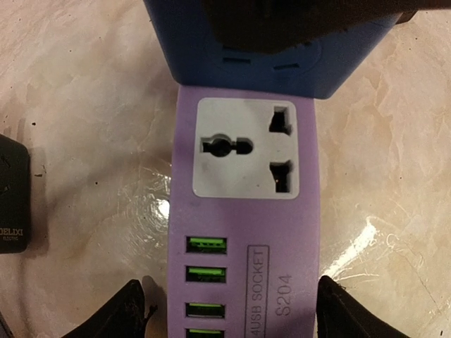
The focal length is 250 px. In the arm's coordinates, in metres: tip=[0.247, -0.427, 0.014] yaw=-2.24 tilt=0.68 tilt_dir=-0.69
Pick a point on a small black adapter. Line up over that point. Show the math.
Small black adapter: pixel (15, 158)
Going straight down, the gripper lands at: (229, 292)
Gap right in the picture ≈ -0.107 m
Gap up in the picture ≈ 0.057 m
Picture right, in the arm's axes = (cos(yaw), sin(yaw)) = (cos(-2.24), sin(-2.24)) = (-0.620, -0.784)
Picture up, in the arm's axes = (-sin(yaw), cos(yaw)) = (0.784, -0.620)
Move = gap right · picture right + gap up · picture up = -0.107 · (-0.620, -0.784) + 0.057 · (0.784, -0.620) = (0.111, 0.049) m
Goal = tip + move = (0.247, -0.427) + (0.111, 0.049) = (0.358, -0.378) m
Distance to move = √(0.111² + 0.049²) = 0.121 m
Lined up before moving (within 0.02 m)? 0.121 ≥ 0.02, so no
